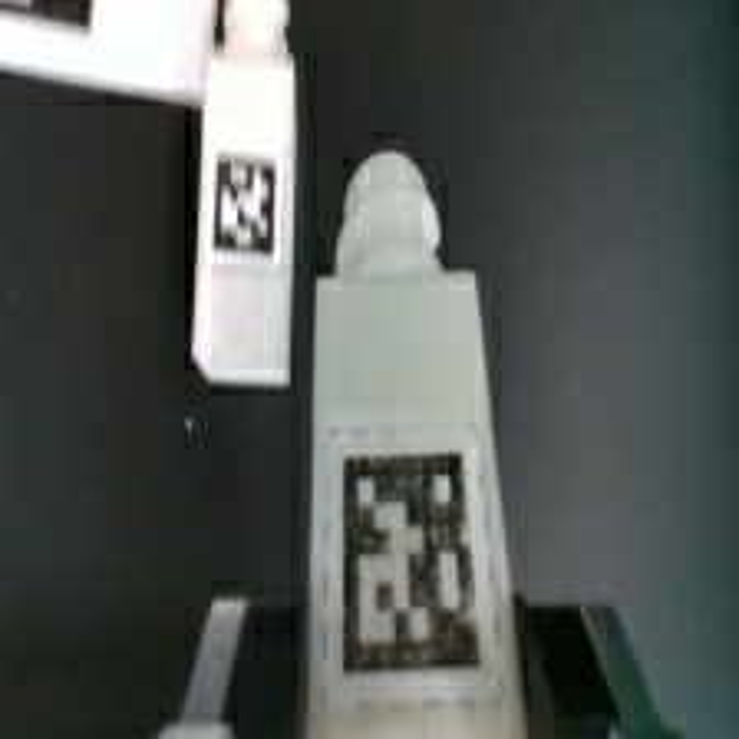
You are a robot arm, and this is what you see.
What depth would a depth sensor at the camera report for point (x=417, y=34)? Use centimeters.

22.3

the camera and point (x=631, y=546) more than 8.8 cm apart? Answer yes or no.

yes

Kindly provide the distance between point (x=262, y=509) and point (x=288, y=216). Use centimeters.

6.3

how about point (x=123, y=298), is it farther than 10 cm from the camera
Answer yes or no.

yes

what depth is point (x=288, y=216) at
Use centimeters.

17.8

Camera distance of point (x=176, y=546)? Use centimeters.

19.0

